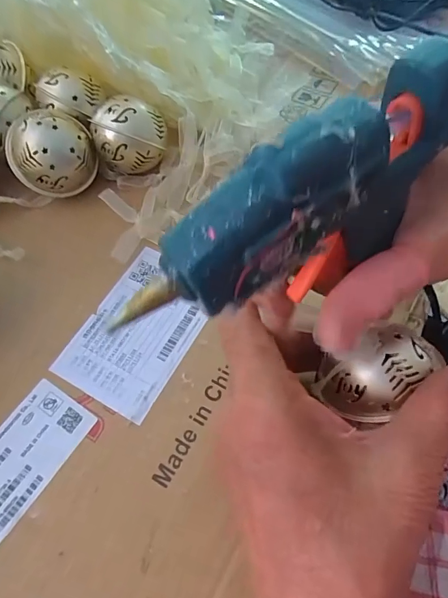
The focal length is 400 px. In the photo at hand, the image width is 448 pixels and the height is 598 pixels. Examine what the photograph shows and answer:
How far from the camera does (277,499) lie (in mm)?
141

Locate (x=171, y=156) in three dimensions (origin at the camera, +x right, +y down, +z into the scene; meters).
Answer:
(-0.041, -0.112, 0.313)

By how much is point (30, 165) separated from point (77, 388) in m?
0.157

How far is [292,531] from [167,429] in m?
0.105

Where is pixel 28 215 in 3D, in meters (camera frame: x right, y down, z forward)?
(-0.146, -0.062, 0.298)

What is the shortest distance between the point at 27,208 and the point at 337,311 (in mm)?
253

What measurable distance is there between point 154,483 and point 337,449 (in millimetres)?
112

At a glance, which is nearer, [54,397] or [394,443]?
[394,443]

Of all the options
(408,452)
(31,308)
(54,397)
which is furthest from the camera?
(31,308)

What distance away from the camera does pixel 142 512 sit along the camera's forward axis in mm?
208

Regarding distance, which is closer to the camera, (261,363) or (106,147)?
(261,363)

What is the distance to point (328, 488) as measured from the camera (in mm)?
139

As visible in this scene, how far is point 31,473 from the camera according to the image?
219 millimetres

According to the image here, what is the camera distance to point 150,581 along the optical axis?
0.630ft

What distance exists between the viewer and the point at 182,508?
207 mm

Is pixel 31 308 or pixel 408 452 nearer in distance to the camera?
pixel 408 452

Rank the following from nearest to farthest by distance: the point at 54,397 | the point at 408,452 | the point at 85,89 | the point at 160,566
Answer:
the point at 408,452 → the point at 160,566 → the point at 54,397 → the point at 85,89

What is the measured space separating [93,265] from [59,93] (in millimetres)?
131

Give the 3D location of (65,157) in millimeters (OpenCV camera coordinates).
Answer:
(-110, -98, 278)

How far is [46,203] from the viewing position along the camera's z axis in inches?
12.00

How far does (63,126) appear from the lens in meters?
0.278

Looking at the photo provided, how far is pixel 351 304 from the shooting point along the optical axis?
0.155m

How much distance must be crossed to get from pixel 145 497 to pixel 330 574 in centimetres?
11.2
